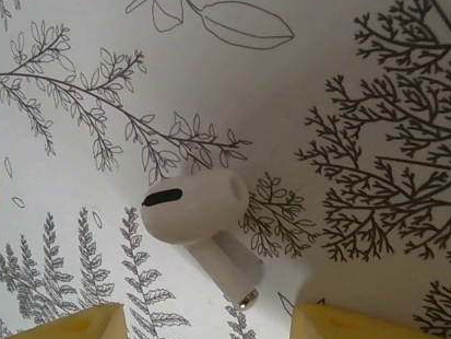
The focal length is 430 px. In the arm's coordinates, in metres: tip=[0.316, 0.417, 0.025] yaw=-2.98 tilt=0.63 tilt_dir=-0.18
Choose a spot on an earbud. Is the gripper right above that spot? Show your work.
Earbud: at (186, 209)
Where the gripper would land: (231, 302)
Offset right in the picture ≈ -0.004 m
Offset up in the picture ≈ 0.026 m
Picture right, in the arm's axes = (cos(yaw), sin(yaw)) = (cos(-2.98), sin(-2.98)) = (-0.987, -0.161)
Picture up, in the arm's axes = (-sin(yaw), cos(yaw)) = (0.161, -0.987)
Move = offset right × picture right + offset up × picture up = -0.004 × (-0.987, -0.161) + 0.026 × (0.161, -0.987) = (0.008, -0.025) m
New position = tip + move = (0.316, 0.417) + (0.008, -0.025) = (0.324, 0.392) m
Length of the move = √(0.008² + (-0.025)²) = 0.026 m
Lined up (within 0.02 m)? 0.026 ≥ 0.02, so no
